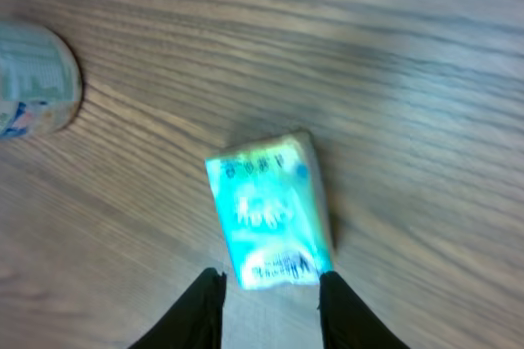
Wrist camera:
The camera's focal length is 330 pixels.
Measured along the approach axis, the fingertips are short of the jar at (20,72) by 9cm.
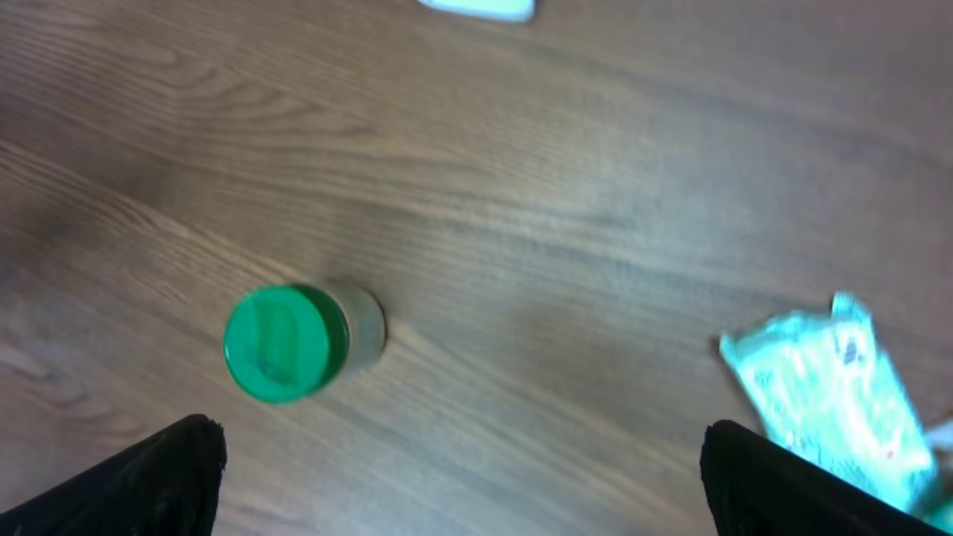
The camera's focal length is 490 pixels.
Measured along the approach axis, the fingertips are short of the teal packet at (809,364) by 15cm.
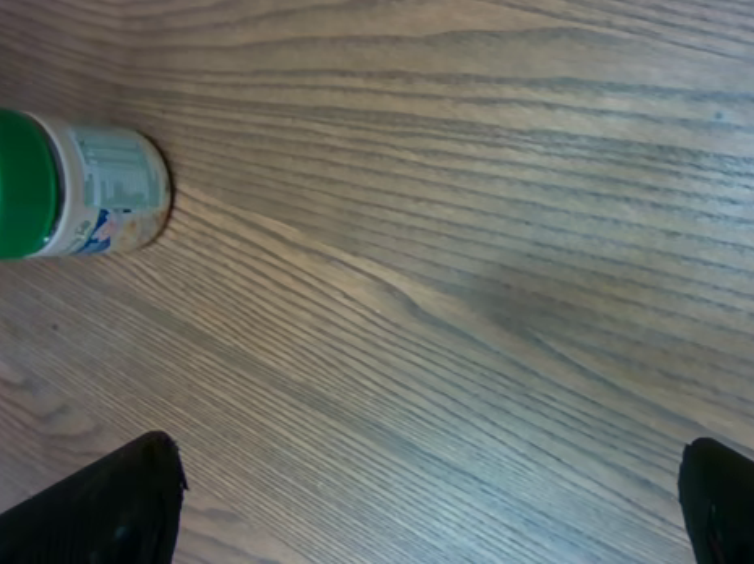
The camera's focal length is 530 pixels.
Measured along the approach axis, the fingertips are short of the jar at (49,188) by 14cm.
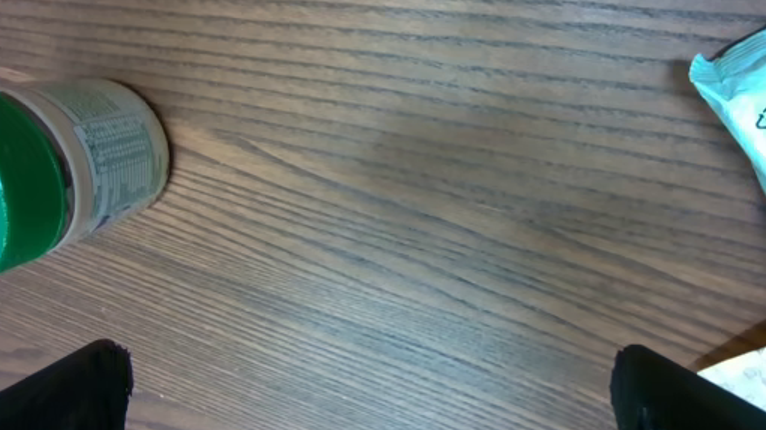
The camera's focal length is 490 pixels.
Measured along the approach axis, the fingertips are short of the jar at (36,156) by 8cm.
